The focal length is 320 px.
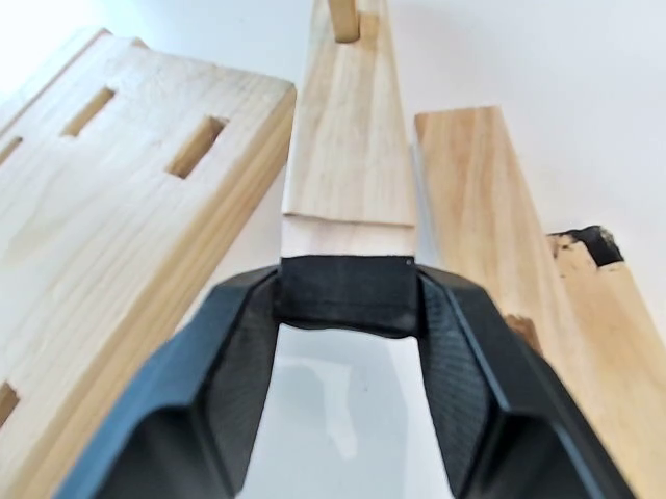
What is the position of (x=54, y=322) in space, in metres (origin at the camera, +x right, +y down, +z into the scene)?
(-0.107, 0.022, 0.118)

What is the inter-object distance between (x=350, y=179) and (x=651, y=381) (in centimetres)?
11.8

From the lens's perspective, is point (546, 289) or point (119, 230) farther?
point (119, 230)

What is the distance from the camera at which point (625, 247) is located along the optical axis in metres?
0.125

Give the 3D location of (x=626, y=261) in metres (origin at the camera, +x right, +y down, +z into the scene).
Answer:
(0.112, -0.001, 0.123)

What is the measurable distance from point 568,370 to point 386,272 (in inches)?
2.44

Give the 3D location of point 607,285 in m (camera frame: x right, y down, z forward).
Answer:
(0.096, 0.008, 0.114)

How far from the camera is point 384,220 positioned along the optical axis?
9.1 cm

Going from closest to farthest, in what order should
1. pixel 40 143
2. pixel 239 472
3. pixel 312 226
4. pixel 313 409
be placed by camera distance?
pixel 239 472 < pixel 312 226 < pixel 313 409 < pixel 40 143

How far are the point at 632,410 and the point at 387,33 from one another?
0.162m

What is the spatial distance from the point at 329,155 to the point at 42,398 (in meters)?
0.129

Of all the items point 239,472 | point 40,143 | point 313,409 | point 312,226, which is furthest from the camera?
point 40,143

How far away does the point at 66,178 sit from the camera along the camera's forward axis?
150mm

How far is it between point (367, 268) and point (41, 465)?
12.8cm

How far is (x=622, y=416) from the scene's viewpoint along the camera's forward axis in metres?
0.099

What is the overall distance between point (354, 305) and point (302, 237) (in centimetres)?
2.5

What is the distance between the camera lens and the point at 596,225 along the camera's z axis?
122mm

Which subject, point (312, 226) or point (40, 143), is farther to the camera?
point (40, 143)

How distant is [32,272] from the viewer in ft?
0.424

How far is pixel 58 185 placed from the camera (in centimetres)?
14.9

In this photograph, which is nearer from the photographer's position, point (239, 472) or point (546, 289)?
point (239, 472)

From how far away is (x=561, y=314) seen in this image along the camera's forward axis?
100 mm

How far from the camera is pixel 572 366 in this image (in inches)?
3.67
